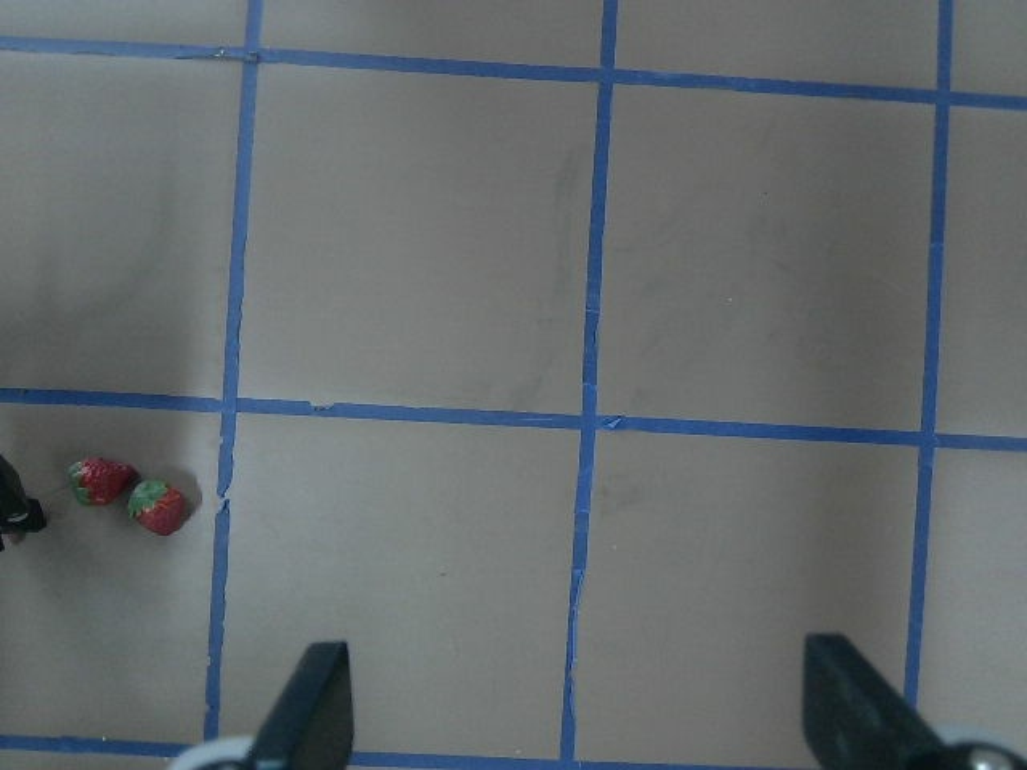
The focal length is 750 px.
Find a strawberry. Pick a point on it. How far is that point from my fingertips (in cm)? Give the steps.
Where the fingertips would meet: pixel (572, 655), depth ≈ 16.0 cm
Strawberry: pixel (101, 480), depth ≈ 48.2 cm
Forward = object depth - fingertip depth = 48.2 - 16.0 = 32.2 cm
Right of the fingertips ≈ -28.0 cm
Down from the fingertips ≈ 0.2 cm
Total distance = √(forward² + right² + down²) = √(32.2² + (-28.0)² + 0.2²) = 42.7 cm
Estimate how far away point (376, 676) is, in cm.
50.4
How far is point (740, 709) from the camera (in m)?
0.51
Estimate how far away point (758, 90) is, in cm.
51.5
